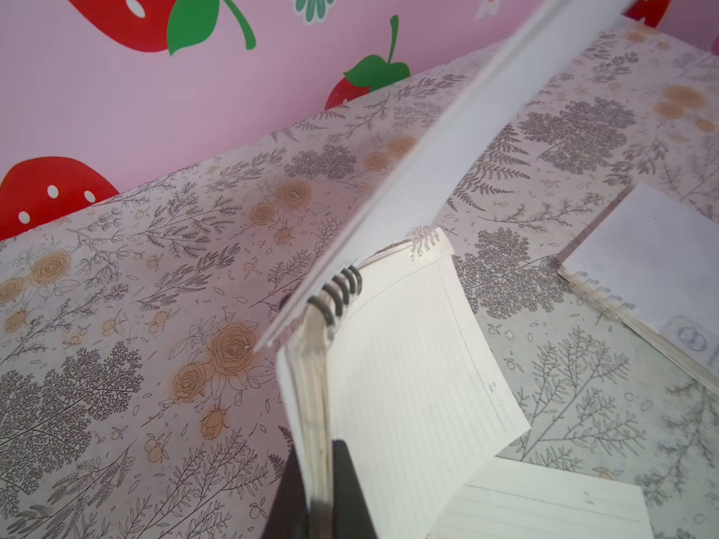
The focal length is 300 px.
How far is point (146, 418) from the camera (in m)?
0.233
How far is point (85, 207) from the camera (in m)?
0.338
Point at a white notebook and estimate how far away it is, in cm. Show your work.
Position in the image: (517, 500)
Opposite edges: (453, 498), (643, 498)
Size in the image = 643 - 453 = 190 px
Actual size ~ 11.8 cm
Distance from the camera = focal length * actual size / size in the image = 300 * 11.8 / 190 = 18.6 cm
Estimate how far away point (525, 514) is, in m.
0.190
